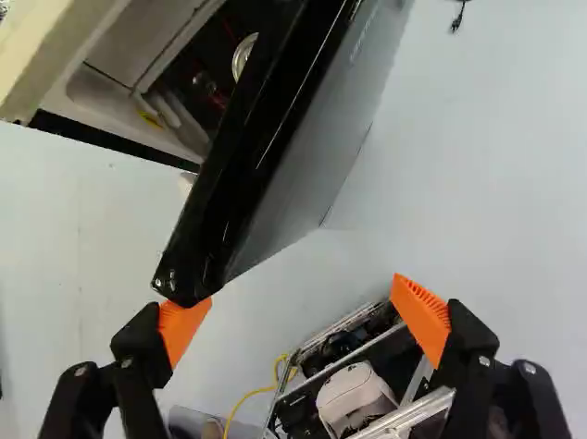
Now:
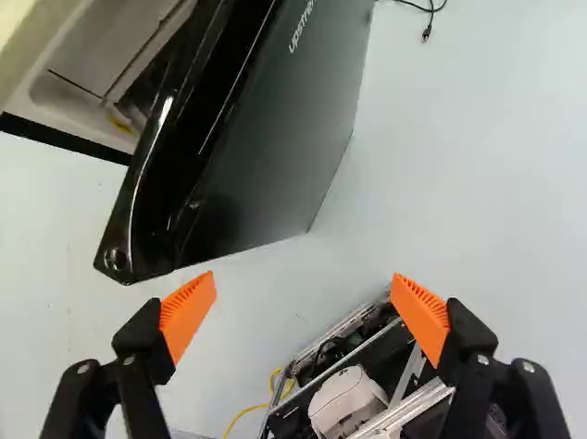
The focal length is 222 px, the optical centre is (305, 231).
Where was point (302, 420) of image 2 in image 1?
[308, 408]
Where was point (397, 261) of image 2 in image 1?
[407, 259]
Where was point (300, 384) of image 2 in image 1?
[305, 373]
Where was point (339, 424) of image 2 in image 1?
[346, 417]
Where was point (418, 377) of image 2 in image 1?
[428, 381]
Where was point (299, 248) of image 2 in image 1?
[310, 241]
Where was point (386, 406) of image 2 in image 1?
[395, 405]
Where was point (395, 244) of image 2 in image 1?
[407, 243]
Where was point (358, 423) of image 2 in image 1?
[366, 418]
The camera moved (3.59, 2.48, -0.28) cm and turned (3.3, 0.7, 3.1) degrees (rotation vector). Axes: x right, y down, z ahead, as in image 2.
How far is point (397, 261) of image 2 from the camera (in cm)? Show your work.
Match in image 1: (407, 259)
Lens distortion: small
Without the rotation = (407, 259) rotated by (-3.3, -0.7, -3.1) degrees = (406, 266)
Shift in x = 406 − 397 = 9 px, too small to triangulate
Estimated depth ≈ 88.6 cm
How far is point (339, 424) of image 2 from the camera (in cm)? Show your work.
Match in image 1: (346, 417)
Lens distortion: small
Without the rotation = (346, 417) rotated by (-3.3, -0.7, -3.1) degrees = (356, 437)
Shift in x = 356 − 339 = 17 px
Pixels from centre = 356 − 305 = 51 px
Depth = (focal length × move right − pixels from centre × move ahead) ÷ shift = (222 × 3.59 − 51 × (-0.28)) ÷ 17 = (796.98 − (-14.28)) ÷ 17 = 811.26 ÷ 17 = 47.7 cm
